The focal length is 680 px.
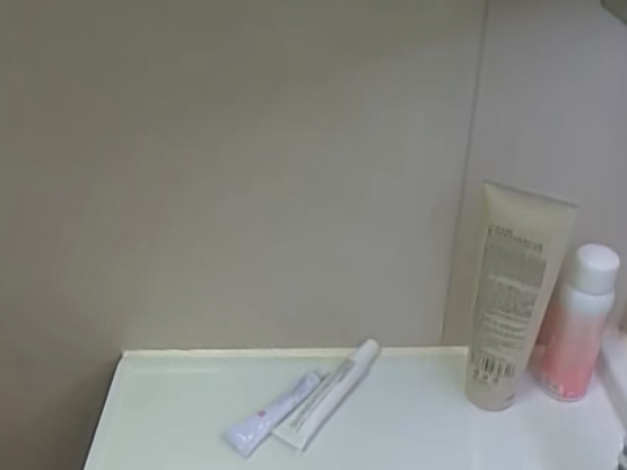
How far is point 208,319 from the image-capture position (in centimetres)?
69.2

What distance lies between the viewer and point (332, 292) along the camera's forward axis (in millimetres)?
726

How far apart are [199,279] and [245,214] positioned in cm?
9.5

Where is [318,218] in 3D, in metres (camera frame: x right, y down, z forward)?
(0.004, -0.016, 0.645)

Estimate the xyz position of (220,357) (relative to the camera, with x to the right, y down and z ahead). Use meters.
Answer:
(-0.092, 0.122, 0.672)

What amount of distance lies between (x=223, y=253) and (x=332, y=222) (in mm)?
109

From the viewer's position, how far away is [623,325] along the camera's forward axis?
27.08 inches

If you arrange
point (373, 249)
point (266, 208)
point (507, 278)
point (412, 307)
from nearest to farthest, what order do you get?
point (507, 278) < point (266, 208) < point (373, 249) < point (412, 307)

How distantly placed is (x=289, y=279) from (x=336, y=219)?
10.1 centimetres

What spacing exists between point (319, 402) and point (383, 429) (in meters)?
0.062

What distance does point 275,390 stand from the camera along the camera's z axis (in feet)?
2.053

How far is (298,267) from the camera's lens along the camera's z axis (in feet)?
2.299

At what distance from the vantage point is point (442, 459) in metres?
0.593

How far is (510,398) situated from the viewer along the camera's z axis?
0.632 metres

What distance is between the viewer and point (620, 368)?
2.143ft

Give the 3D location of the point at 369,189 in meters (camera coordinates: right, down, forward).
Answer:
(0.051, -0.041, 0.614)

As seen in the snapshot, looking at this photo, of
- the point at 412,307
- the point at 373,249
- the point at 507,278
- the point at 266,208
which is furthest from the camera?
the point at 412,307

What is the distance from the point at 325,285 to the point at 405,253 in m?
0.090

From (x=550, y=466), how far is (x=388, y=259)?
24.9 centimetres

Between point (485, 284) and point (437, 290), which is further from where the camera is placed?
point (437, 290)

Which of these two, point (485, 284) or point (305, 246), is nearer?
point (485, 284)

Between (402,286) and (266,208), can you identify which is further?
(402,286)

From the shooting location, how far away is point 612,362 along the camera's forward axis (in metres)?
0.657
